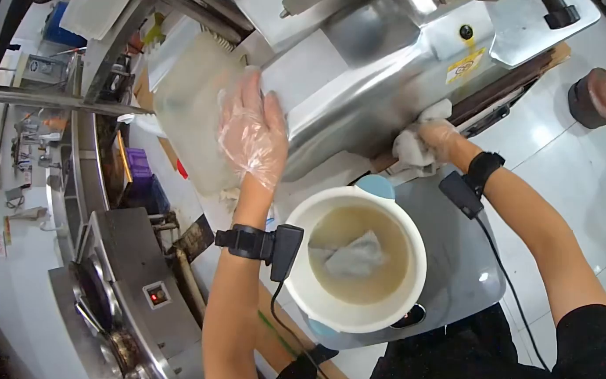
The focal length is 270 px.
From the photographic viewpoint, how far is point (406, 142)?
43.2cm

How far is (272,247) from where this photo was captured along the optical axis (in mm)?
323

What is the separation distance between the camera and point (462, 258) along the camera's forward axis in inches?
16.49

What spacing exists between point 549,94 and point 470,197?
119.3cm

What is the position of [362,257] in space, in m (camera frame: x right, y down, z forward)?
(0.104, 0.122, 0.462)

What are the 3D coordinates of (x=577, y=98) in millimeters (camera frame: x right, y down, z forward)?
(1316, -493, 743)

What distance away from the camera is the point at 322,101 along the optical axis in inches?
12.59

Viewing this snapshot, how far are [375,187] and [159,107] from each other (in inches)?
29.25

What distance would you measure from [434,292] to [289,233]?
32.1cm

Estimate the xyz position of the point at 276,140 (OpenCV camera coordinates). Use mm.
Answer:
(-33, -58, 320)

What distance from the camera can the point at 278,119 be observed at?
320 millimetres

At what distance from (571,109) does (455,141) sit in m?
1.22

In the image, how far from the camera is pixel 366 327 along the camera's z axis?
0.41 meters

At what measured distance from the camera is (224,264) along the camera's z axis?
0.29 meters

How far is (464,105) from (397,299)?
43.3 centimetres

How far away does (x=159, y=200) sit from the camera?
1.98 m

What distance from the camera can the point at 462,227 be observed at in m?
0.42
